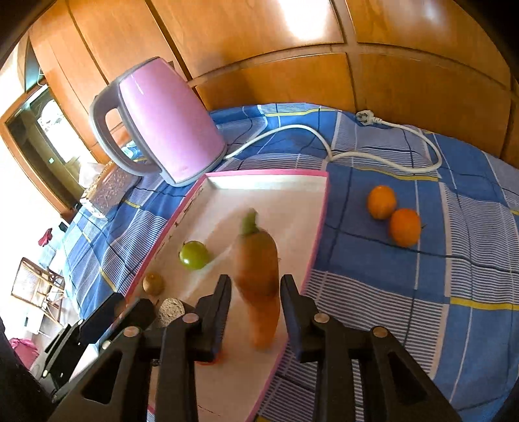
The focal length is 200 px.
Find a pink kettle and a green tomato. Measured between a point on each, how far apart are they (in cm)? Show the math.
Pink kettle: at (174, 130), depth ≈ 27.7 cm
Green tomato: at (193, 254), depth ≈ 20.4 cm
Gap across the image ≈ 19.5 cm
Depth gap = 27.7 − 20.4 = 7.3 cm
Distance = √(gap across the image² + depth gap²) = √(19.5² + 7.3²) = 20.8 cm
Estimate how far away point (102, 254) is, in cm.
33.0
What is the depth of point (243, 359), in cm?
14.5
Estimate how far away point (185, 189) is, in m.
0.34
